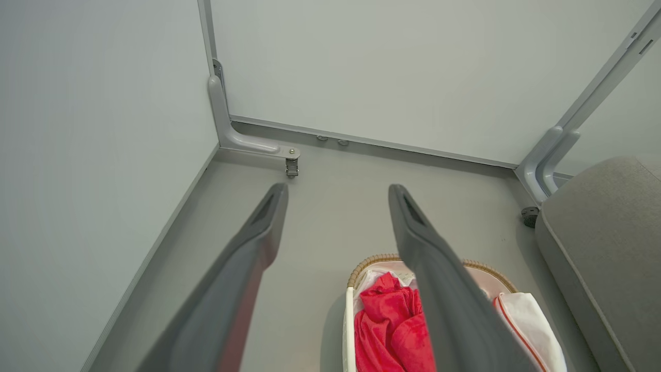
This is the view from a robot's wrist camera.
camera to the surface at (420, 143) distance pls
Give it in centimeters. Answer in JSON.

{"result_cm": 77.6}

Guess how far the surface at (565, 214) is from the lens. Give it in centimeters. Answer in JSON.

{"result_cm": 54.5}

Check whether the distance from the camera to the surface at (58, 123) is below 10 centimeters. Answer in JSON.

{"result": false}

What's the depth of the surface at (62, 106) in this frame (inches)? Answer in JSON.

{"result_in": 9.3}

